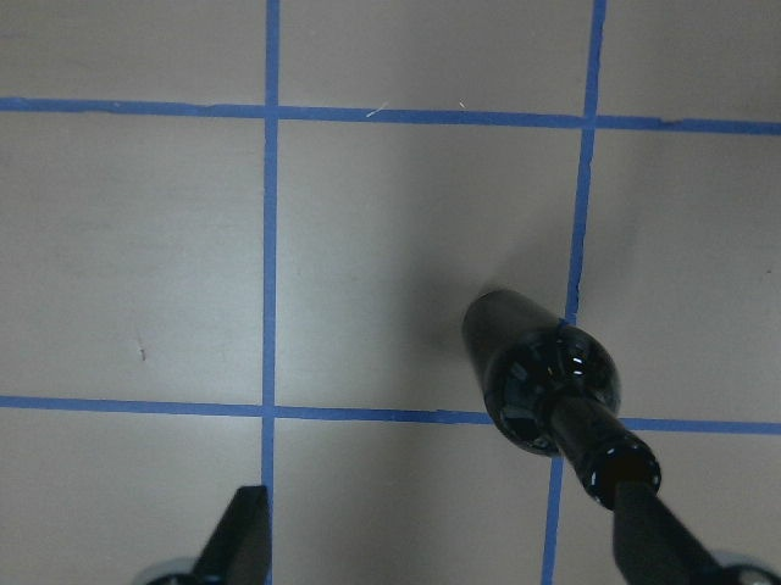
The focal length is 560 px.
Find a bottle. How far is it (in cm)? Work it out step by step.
Position in the image: (546, 377)
Opposite edges: (496, 425), (616, 373)
Apparent size = √((616 - 496)² + (425 - 373)²) = 131 px
Physical size ≈ 6.8 cm
Distance from the camera = focal length × physical size / apparent size = 560 × 6.8 / 131 = 29.1 cm
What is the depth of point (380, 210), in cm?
44.1
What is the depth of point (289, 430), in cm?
47.1
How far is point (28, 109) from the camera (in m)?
0.43
